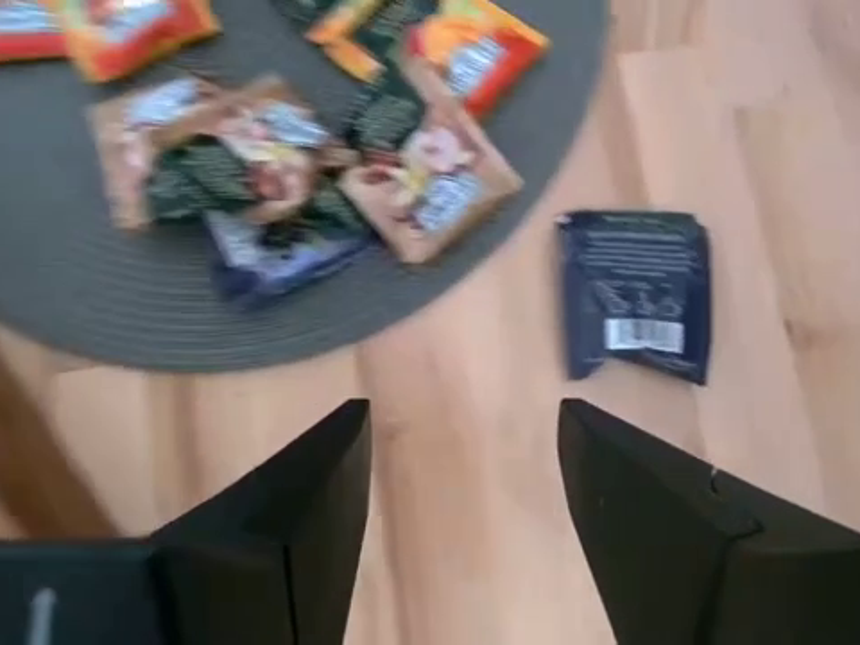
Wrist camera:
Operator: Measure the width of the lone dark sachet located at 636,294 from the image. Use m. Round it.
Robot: ~0.06 m.
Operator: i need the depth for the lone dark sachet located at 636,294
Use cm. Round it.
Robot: ~24 cm.
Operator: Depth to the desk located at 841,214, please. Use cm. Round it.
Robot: ~25 cm.
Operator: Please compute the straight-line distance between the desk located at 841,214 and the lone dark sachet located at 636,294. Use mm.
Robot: ~107 mm.
